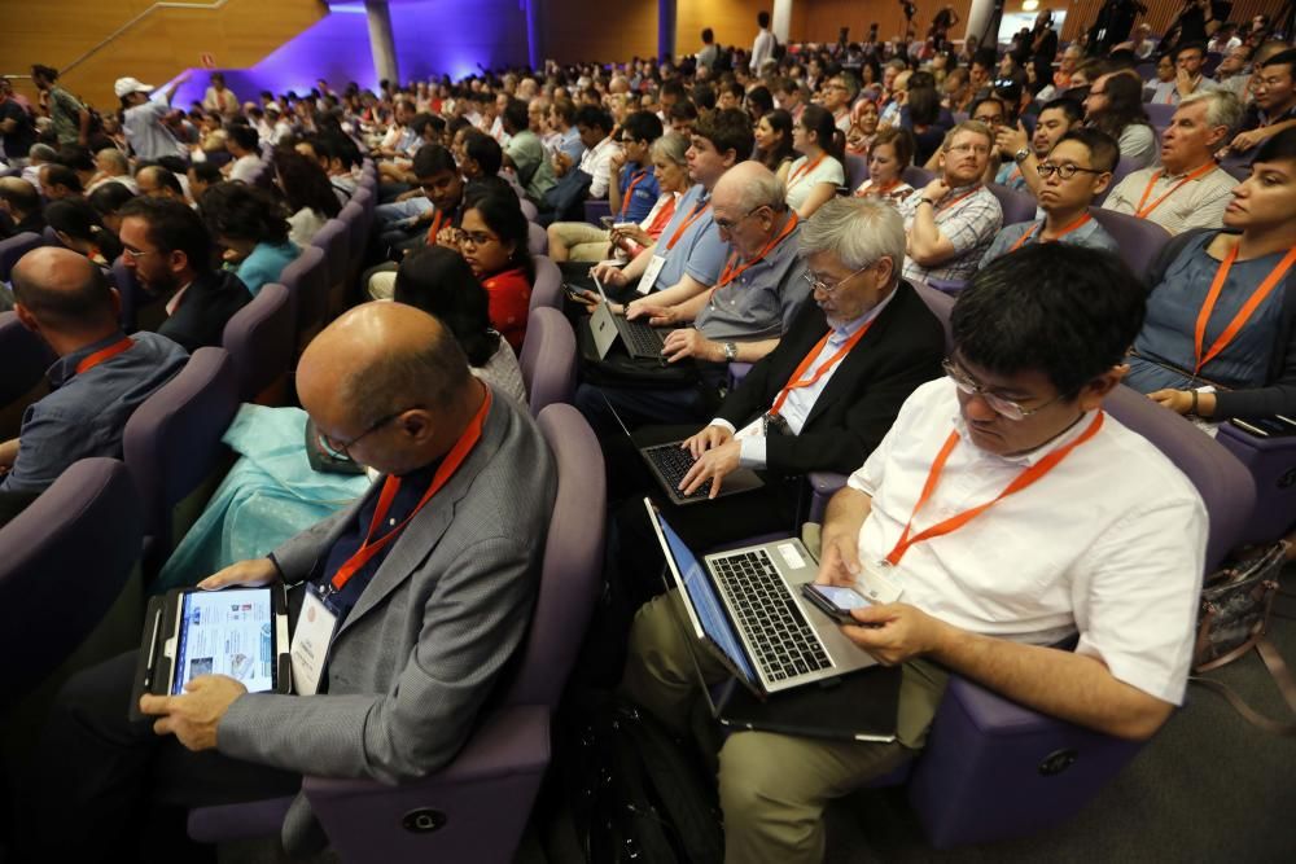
Tell me the actual length of the conference name badge located at (311,644).
roughly 0.128 meters

Now determine: the laptop keyboard located at (770,617) or the eyeglasses located at (989,395), which is farther from the camera?
the laptop keyboard

I want to know how far the eyeglasses located at (989,395) is from the orange lanyard located at (980,509).
roughly 0.159 meters

I'd like the distance from the camera to the orange lanyard located at (980,509).
roughly 0.943 meters

Please estimate the real-world length of the eyeglasses located at (989,395), taking its longest visible dimension.
roughly 0.123 meters

